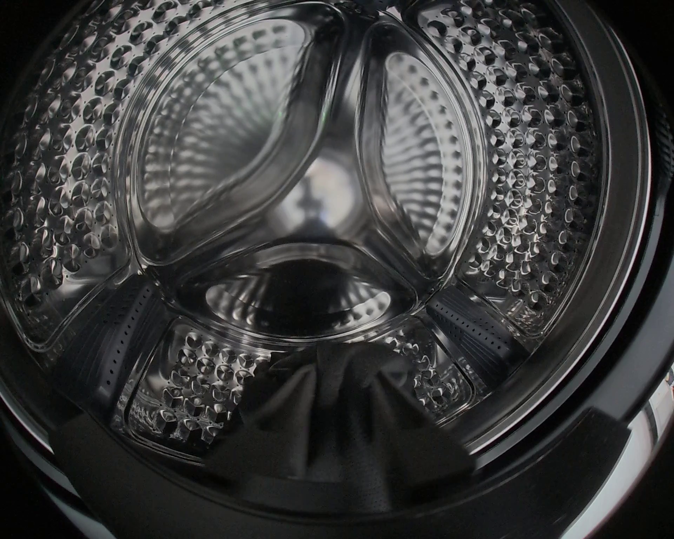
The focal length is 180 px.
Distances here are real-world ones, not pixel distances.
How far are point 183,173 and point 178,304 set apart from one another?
169 mm

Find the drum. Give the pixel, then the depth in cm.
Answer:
[309,182], 16.2 cm

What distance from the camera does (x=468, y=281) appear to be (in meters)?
0.257

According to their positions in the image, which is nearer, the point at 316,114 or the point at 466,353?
the point at 316,114

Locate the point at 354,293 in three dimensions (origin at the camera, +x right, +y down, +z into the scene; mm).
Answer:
(26, 37, 274)

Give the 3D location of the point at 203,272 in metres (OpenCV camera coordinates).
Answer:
(-0.167, 0.004, 0.198)

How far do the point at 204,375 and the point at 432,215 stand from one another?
381mm

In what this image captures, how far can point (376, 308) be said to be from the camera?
12.13 inches

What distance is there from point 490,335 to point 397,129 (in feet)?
0.844

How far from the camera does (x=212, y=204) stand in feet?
0.522

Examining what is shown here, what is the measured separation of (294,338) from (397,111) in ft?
1.172

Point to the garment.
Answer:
(337, 422)

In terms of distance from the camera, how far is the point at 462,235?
0.265m

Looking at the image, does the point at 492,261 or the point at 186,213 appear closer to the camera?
the point at 186,213

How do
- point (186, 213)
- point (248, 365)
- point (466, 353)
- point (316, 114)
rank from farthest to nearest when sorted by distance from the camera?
1. point (248, 365)
2. point (466, 353)
3. point (186, 213)
4. point (316, 114)

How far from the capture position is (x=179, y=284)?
0.194 m

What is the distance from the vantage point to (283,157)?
14.6 centimetres

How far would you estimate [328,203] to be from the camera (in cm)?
17.8

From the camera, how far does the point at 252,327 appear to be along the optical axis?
0.273 meters
